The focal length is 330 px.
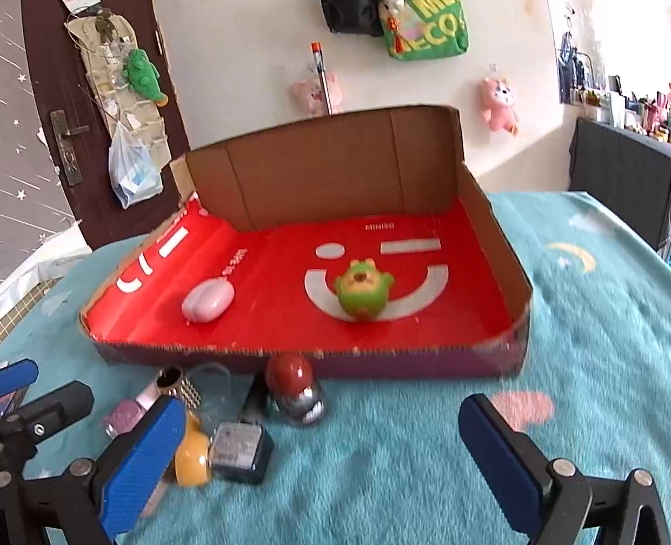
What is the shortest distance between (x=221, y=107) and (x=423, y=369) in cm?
152.5

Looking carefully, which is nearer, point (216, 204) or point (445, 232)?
point (445, 232)

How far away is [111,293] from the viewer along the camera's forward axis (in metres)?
0.280

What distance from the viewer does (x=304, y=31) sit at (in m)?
1.120

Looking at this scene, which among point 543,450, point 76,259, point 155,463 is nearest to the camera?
point 155,463

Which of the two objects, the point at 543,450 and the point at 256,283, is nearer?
the point at 543,450

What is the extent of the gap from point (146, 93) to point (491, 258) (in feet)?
4.413

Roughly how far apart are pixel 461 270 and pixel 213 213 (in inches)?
13.58

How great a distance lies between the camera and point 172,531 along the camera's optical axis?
0.131m

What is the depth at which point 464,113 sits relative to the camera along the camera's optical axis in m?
1.240

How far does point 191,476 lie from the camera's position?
0.147m

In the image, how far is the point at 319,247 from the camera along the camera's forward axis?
1.249ft

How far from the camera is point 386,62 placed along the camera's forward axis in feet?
3.833

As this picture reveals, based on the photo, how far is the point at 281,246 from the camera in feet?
1.306

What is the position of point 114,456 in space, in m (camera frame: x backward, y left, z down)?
(-0.062, 0.057, 0.046)

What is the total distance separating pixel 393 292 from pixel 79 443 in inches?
12.14

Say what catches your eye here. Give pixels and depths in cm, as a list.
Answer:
- square case (238, 451): 16.1 cm

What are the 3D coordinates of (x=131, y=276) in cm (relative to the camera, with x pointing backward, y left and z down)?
(-31.4, 22.3, 0.0)
